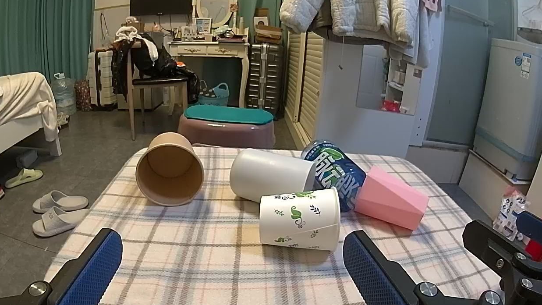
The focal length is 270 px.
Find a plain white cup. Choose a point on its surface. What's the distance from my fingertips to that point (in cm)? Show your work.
Where the fingertips would meet: pixel (231, 225), depth ≈ 13.1 cm
Plain white cup: pixel (271, 174), depth ≈ 34.2 cm
Forward = object depth - fingertip depth = 34.2 - 13.1 = 21.1 cm
Right of the fingertips ≈ 5.1 cm
Down from the fingertips ≈ -1.0 cm
Total distance = √(forward² + right² + down²) = √(21.1² + 5.1² + (-1.0)²) = 21.7 cm
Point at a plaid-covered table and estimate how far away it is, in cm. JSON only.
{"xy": [198, 276], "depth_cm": 24.4}
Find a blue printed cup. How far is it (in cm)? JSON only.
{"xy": [336, 177], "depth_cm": 33.5}
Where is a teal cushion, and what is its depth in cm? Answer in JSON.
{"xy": [228, 115], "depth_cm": 91.8}
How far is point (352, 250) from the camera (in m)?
0.100
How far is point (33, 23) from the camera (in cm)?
250.4
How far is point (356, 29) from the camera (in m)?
0.987
